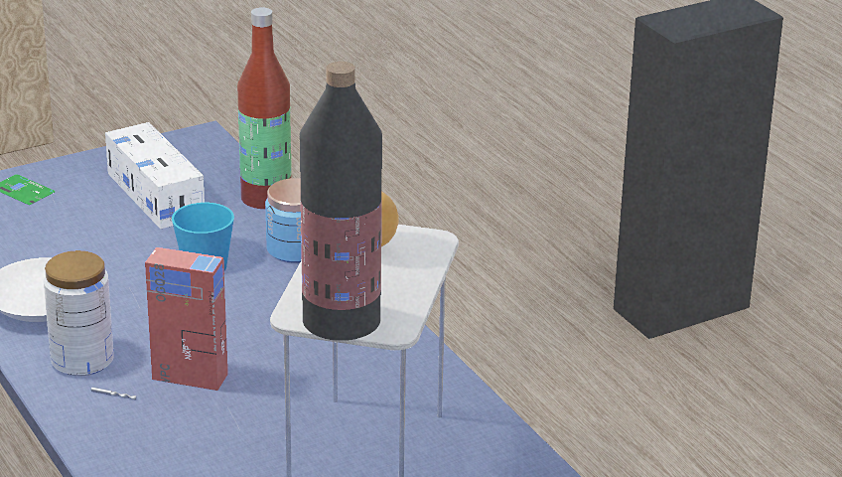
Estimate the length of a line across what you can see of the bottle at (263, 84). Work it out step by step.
Real size: about 29.0 cm
Edge pixels: (261, 8), (267, 198)
Size in pixels = sqrt((267 - 261)^2 + (198 - 8)^2) = 190 px
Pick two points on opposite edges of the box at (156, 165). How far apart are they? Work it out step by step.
Real size: about 9.9 cm
Edge pixels: (128, 194), (174, 147)
Size in pixels = sqrt((174 - 128)^2 + (194 - 147)^2) = 66 px
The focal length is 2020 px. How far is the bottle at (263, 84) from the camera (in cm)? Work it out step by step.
Distance = focal length * real size / size in pixels = 2020 * 29.0 / 190 = 308.3 cm
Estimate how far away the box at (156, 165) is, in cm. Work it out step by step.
Distance = focal length * real size / size in pixels = 2020 * 9.9 / 66 = 303.0 cm
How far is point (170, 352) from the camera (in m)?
2.574
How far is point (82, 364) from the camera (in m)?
2.593
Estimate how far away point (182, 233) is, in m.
2.781
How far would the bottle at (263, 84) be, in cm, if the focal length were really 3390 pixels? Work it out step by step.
Distance = focal length * real size / size in pixels = 3390 * 29.0 / 190 = 517.4 cm
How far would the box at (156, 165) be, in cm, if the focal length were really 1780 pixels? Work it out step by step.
Distance = focal length * real size / size in pixels = 1780 * 9.9 / 66 = 267.0 cm
